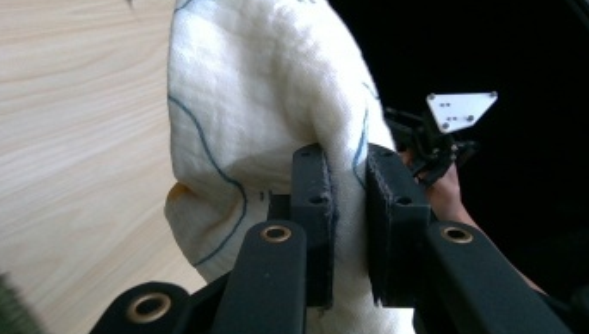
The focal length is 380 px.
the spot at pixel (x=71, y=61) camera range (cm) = 32
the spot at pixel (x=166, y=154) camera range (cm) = 34
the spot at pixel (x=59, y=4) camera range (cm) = 34
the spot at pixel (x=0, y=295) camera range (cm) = 22
